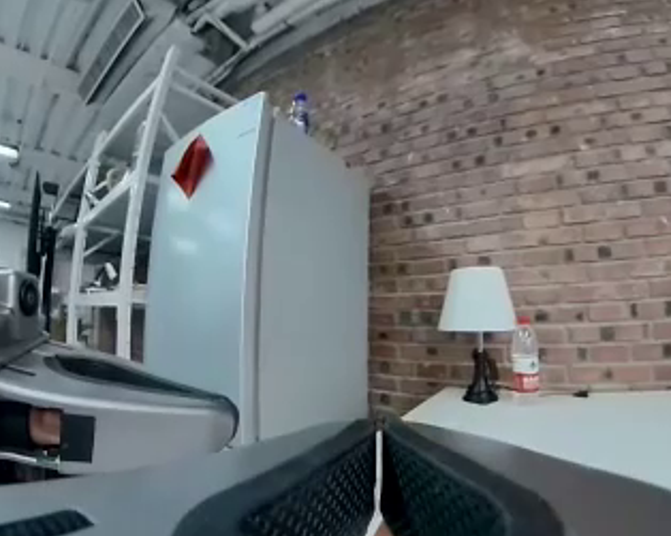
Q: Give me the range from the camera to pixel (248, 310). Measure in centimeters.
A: 67.5 cm
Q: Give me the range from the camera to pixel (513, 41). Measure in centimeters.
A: 91.1 cm
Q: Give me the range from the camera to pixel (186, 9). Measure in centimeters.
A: 163.3 cm
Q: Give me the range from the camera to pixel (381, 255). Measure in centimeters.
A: 115.8 cm
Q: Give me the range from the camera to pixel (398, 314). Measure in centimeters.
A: 108.8 cm
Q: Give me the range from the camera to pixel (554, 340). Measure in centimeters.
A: 77.7 cm
